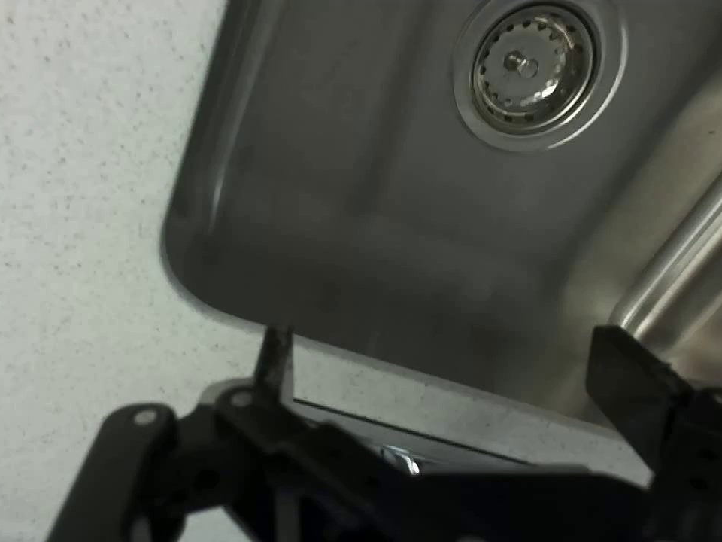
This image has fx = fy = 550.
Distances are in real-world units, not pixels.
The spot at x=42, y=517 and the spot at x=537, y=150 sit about 42 cm from each other.
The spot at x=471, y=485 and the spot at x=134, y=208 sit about 20 cm from each other.
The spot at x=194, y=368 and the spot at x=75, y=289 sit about 7 cm from each other.
